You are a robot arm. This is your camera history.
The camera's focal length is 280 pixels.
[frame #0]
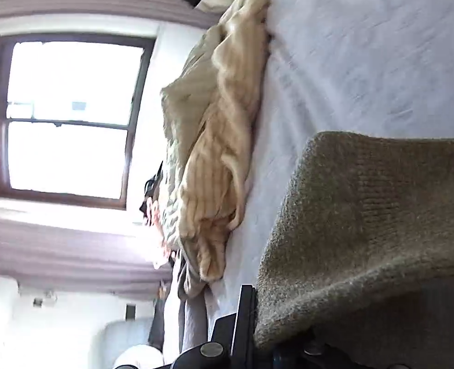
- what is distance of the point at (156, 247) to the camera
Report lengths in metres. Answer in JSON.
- {"estimate_m": 1.41}
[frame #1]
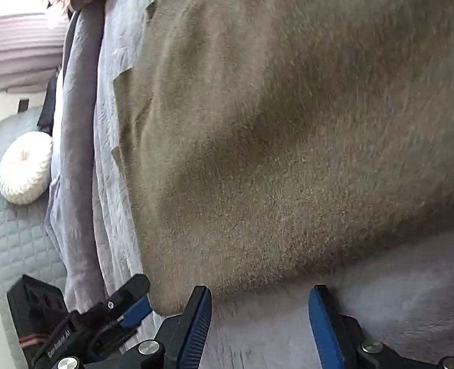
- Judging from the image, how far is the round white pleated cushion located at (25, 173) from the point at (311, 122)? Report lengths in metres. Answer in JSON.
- {"estimate_m": 1.42}
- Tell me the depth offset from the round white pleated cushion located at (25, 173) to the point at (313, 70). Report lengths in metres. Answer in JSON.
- {"estimate_m": -1.00}
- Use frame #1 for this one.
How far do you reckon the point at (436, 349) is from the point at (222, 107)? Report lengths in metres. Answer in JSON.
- {"estimate_m": 0.17}
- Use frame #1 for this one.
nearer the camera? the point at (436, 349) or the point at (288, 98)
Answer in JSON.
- {"estimate": "point at (436, 349)"}
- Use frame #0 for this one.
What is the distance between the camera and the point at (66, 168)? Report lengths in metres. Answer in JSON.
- {"estimate_m": 2.02}
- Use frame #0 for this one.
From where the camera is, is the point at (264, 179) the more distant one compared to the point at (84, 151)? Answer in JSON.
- {"estimate": false}
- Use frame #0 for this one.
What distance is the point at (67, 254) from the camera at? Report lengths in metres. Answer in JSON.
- {"estimate_m": 1.97}
